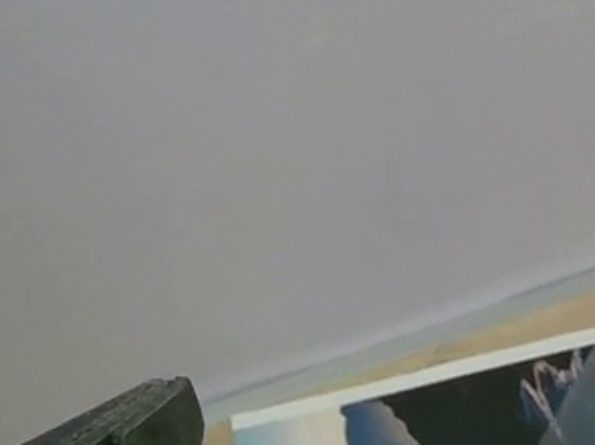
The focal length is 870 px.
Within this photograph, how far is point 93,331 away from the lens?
2.247ft

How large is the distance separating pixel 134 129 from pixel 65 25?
0.266 feet

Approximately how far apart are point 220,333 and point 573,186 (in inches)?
12.88

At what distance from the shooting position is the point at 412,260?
29.09 inches

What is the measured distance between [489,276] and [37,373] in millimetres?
382

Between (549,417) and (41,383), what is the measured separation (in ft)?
1.308

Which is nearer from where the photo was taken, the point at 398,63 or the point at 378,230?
the point at 398,63

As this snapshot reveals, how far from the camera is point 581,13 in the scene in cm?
62.6

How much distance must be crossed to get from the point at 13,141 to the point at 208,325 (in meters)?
0.220

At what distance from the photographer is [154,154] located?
602 millimetres

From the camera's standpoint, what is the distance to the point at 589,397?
700 mm

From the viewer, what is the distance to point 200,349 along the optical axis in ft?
2.402

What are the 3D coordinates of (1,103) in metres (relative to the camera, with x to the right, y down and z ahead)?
(-0.168, -0.069, 0.552)

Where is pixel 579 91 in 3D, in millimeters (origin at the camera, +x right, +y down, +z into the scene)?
(227, -107, 675)

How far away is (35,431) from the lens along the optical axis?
734mm

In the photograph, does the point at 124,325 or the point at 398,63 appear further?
the point at 124,325

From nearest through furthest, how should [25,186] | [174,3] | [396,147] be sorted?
[174,3] < [25,186] < [396,147]

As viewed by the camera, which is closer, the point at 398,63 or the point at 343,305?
the point at 398,63

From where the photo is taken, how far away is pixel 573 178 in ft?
2.419

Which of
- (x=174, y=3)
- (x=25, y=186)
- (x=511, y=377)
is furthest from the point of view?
(x=511, y=377)

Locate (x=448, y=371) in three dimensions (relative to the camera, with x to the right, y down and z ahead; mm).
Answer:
(132, 130, 743)

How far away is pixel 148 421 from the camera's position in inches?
5.16

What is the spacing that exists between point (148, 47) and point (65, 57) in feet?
0.152
